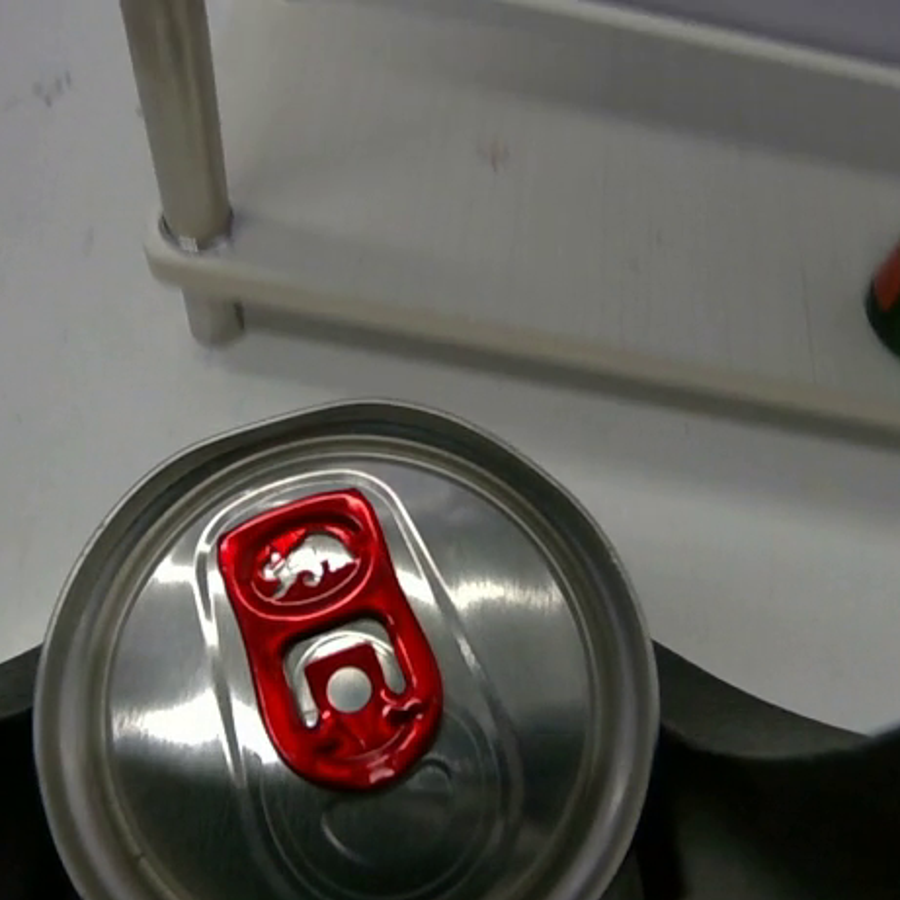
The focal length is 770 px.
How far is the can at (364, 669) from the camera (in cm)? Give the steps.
True span ~ 6.5 cm
Edge pixels: (41, 669), (653, 669)
Span in the image = 653 - 41 = 612 px
Depth = focal length * true span / span in the image = 770 * 6.5 / 612 = 8.2 cm
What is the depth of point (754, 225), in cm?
33.2
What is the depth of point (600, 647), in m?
0.088
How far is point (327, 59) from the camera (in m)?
0.343
